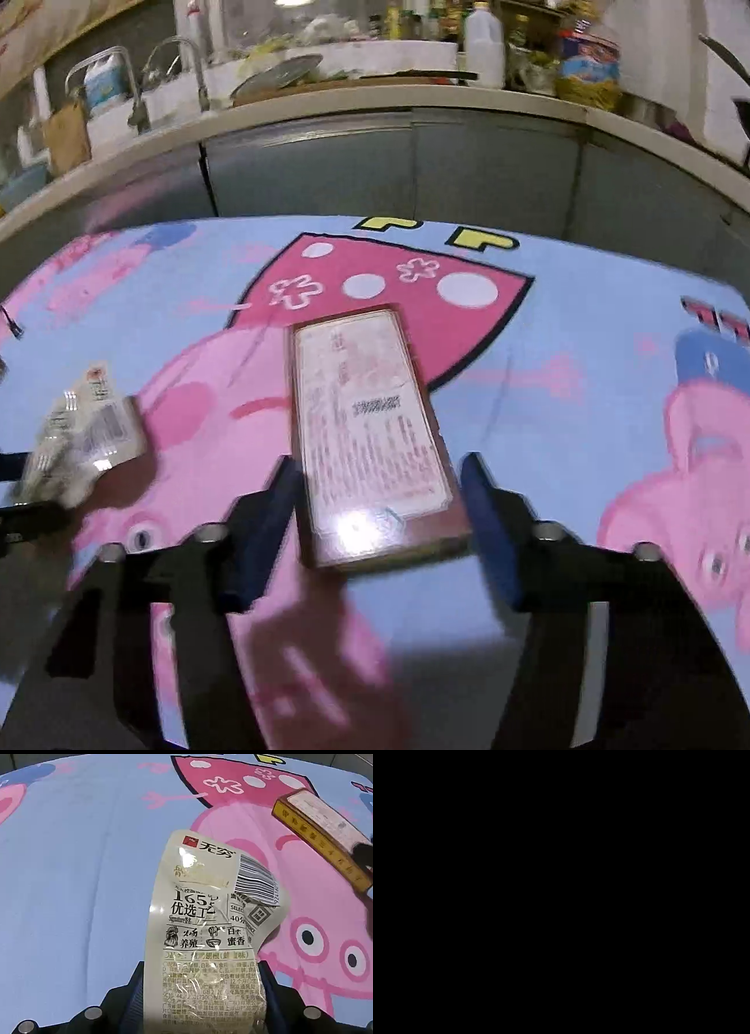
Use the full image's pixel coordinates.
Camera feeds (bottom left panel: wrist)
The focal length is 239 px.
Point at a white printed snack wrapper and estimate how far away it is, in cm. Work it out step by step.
Pixel: (205, 918)
Opposite edges: (146, 934), (255, 956)
Apparent size = sqrt((255 - 146)^2 + (956 - 934)^2) = 111 px
Actual size: about 4.9 cm
Distance = focal length * actual size / apparent size = 239 * 4.9 / 111 = 10.6 cm
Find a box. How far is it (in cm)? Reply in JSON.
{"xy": [318, 825], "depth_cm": 19.5}
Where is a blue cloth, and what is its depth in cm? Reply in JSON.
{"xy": [50, 891], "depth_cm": 14.2}
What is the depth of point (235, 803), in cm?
22.6
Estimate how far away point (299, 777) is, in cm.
30.2
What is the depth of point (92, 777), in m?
0.227
